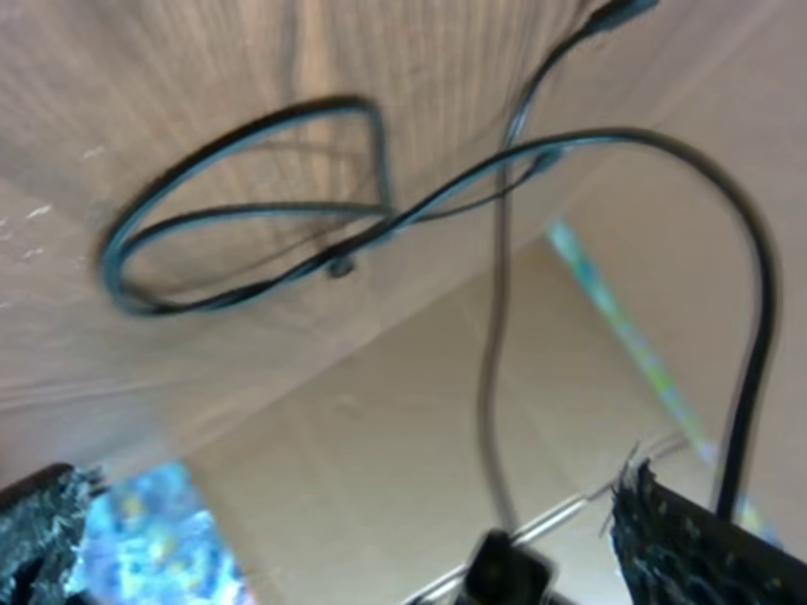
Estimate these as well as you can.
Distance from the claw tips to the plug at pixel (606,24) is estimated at 9.4 in.
